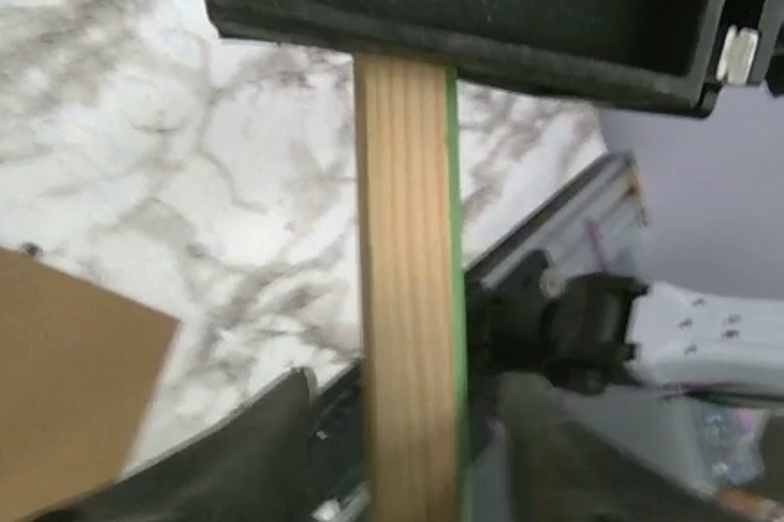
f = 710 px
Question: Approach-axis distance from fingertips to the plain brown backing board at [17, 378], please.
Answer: roughly 105mm

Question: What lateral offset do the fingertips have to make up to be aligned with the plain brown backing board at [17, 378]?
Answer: 197mm to the left

